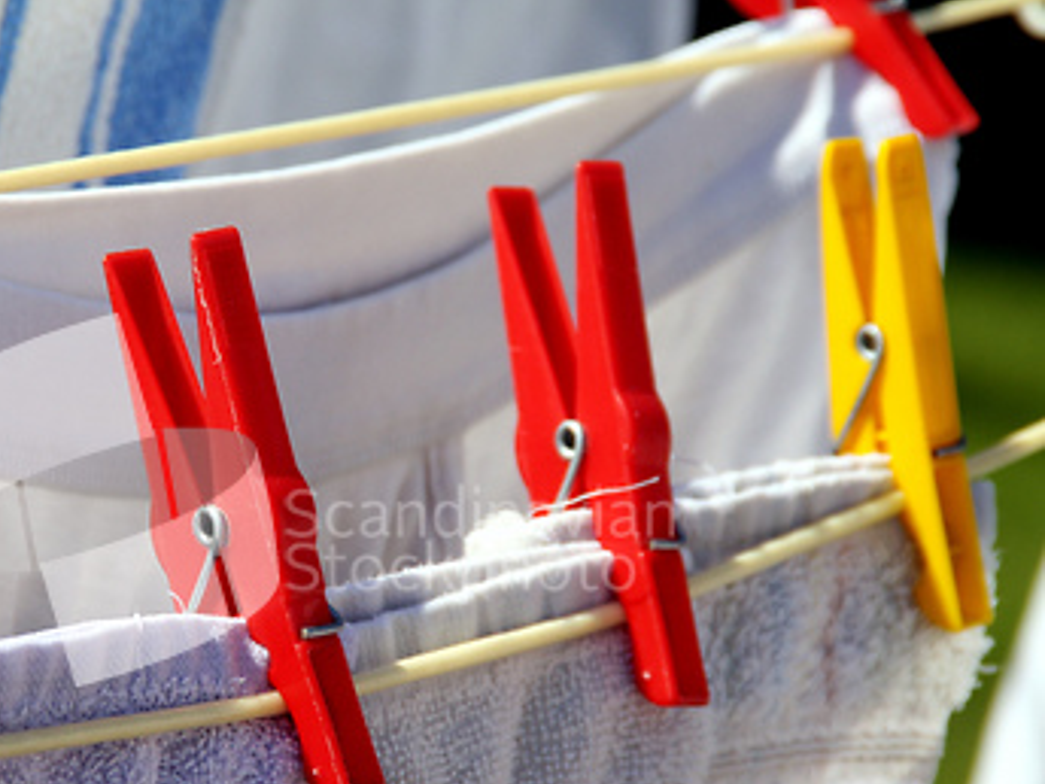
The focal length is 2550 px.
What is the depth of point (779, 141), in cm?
45.2
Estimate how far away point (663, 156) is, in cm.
44.7
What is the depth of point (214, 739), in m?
0.316
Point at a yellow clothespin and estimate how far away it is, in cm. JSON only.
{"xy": [897, 366], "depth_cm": 39.0}
